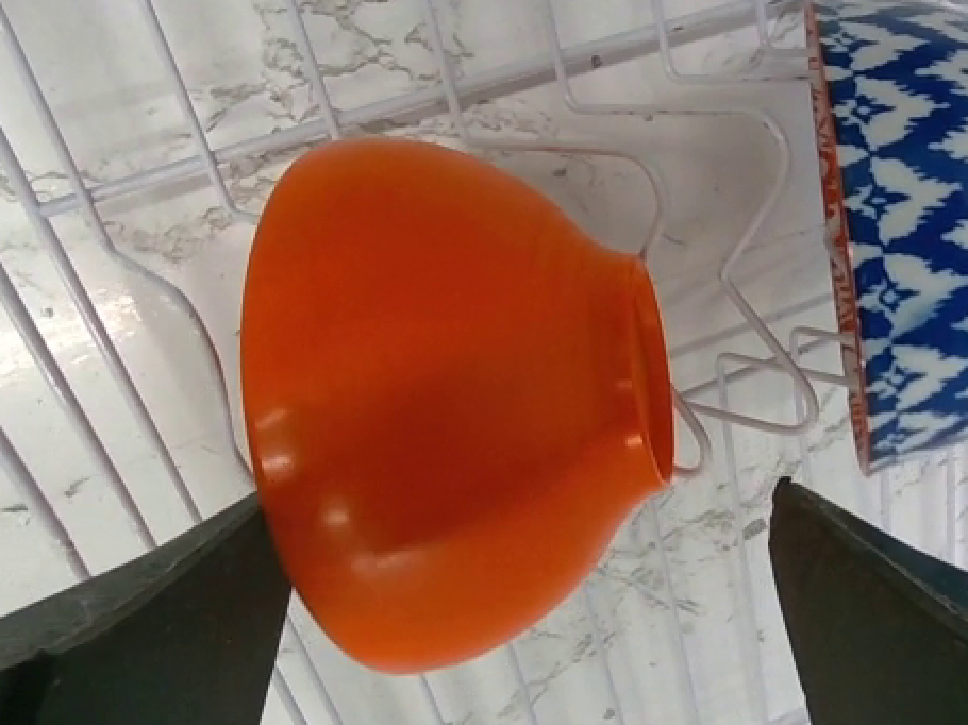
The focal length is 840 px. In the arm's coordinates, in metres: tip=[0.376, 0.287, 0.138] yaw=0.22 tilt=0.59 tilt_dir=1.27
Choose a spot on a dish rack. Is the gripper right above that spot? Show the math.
Dish rack: pixel (105, 79)
Going straight down, the gripper lands at: (532, 506)
Offset right in the picture ≈ -0.073 m
Offset up in the picture ≈ 0.073 m
Picture right, in the arm's axes = (cos(yaw), sin(yaw)) = (cos(0.22), sin(0.22)) = (0.976, 0.218)
Picture up, in the arm's axes = (-sin(yaw), cos(yaw)) = (-0.218, 0.976)
Move = offset right * picture right + offset up * picture up = -0.073 * (0.976, 0.218) + 0.073 * (-0.218, 0.976) = (-0.087, 0.055) m
Target = tip + move = (0.376, 0.287) + (-0.087, 0.055) = (0.289, 0.342) m
Distance to move = sqrt((-0.087)^2 + 0.055^2) = 0.103 m
Lined up (within 0.02 m)? 0.103 >= 0.02, so no
